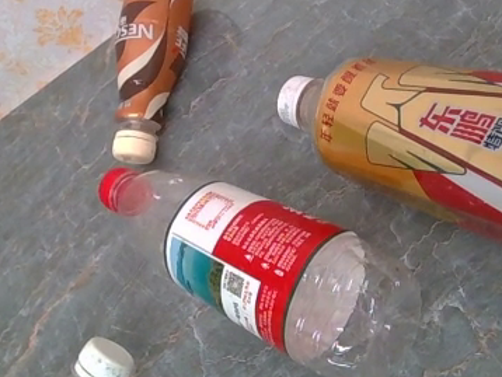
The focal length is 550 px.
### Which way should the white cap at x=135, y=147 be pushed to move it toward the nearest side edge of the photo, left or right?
left

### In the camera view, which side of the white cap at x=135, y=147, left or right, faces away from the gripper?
left

